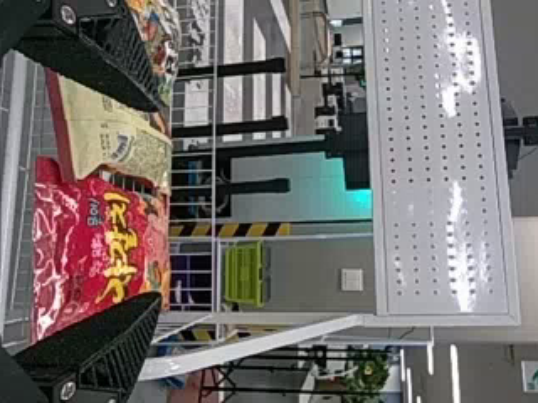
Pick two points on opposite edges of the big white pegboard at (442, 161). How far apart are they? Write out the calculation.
Physical size ~ 19.2 cm
Endpoints: (372, 164), (503, 159)
Size in the image = sqrt((503 - 372)**2 + (164 - 159)**2) = 131 px
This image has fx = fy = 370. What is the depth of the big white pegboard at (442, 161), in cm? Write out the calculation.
Distance from the camera = focal length * physical size / size in the image = 370 * 19.2 / 131 = 54.2 cm
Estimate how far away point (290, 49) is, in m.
6.744
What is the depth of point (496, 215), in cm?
52.5
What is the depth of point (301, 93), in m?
7.377
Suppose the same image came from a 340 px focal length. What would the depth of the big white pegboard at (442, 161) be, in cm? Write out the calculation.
Distance from the camera = focal length * physical size / size in the image = 340 * 19.2 / 131 = 49.8 cm
